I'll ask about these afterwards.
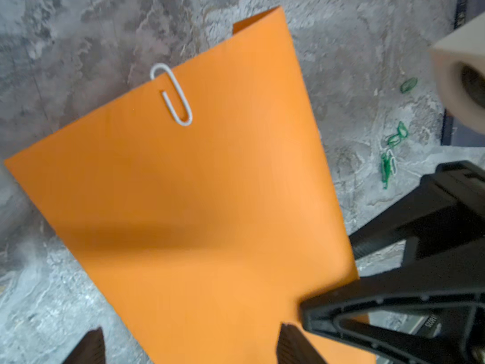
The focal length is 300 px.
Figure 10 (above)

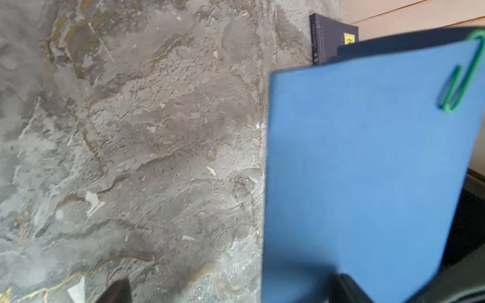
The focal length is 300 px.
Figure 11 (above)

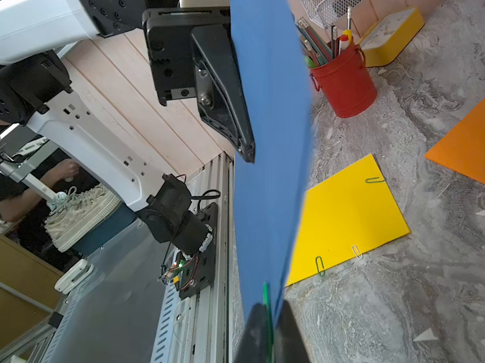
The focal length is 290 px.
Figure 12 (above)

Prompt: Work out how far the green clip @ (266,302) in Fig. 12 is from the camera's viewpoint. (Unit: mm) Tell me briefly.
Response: Around 97mm.

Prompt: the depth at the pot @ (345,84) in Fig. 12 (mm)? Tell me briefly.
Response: Estimated at 514mm.

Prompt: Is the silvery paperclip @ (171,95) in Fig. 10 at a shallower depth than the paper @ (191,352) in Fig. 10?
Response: Yes.

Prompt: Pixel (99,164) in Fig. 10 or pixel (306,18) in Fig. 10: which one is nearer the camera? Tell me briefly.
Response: Pixel (99,164) in Fig. 10, by the look of it.

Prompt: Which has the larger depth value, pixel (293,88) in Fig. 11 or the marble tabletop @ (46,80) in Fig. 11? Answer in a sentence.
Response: I'd go with the marble tabletop @ (46,80) in Fig. 11.

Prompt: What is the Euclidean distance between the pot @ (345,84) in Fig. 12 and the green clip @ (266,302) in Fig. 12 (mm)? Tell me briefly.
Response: 500mm

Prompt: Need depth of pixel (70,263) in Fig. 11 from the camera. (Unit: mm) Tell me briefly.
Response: Somewhere near 169mm.

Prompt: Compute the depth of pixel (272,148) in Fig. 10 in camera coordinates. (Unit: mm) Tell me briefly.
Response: Looks like 113mm.

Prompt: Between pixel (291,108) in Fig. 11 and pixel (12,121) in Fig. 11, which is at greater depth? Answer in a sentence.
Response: The farther one is pixel (12,121) in Fig. 11.

